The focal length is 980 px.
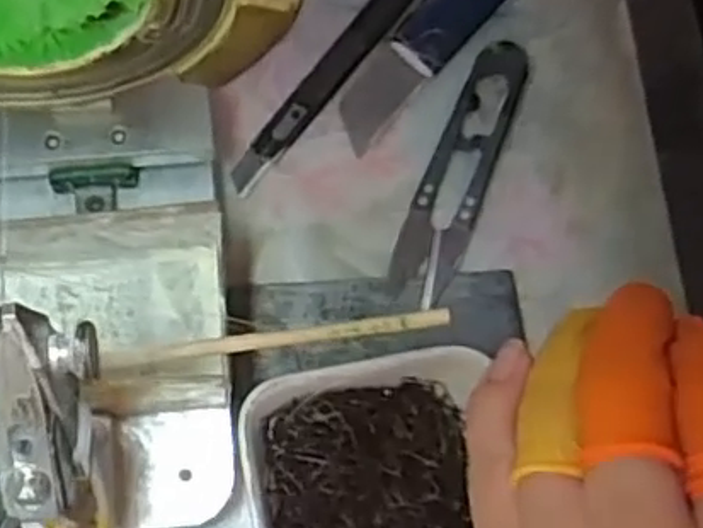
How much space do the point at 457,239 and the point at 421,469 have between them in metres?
0.081

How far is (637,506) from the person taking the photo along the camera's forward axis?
0.195 metres

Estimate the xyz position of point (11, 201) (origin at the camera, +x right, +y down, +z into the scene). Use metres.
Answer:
(-0.108, -0.020, 0.305)

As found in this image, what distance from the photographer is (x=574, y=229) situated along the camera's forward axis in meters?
0.342

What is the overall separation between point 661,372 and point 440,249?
0.131m

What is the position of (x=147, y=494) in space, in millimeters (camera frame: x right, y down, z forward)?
(-60, 68, 283)

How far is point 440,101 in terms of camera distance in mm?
348

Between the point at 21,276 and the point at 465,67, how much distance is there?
0.169 meters

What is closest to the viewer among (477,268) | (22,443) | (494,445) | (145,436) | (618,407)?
(22,443)

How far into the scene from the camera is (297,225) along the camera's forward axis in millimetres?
334

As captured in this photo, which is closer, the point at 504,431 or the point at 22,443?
the point at 22,443

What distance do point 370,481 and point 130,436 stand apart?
0.072 m

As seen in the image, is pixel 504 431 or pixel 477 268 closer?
pixel 504 431

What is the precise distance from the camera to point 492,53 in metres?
0.348

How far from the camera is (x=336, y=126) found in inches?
13.52

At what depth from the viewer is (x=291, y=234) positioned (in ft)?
1.095

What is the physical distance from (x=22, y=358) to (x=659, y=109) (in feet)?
0.860

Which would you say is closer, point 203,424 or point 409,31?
point 203,424

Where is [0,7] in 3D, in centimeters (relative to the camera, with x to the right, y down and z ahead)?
(-7.6, -5.6, 20.8)

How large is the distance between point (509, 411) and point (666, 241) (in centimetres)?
13.9

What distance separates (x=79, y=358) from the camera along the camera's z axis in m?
0.177

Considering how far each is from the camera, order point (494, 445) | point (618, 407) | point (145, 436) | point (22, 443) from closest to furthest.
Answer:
point (22, 443)
point (618, 407)
point (494, 445)
point (145, 436)

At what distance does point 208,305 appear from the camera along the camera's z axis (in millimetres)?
297
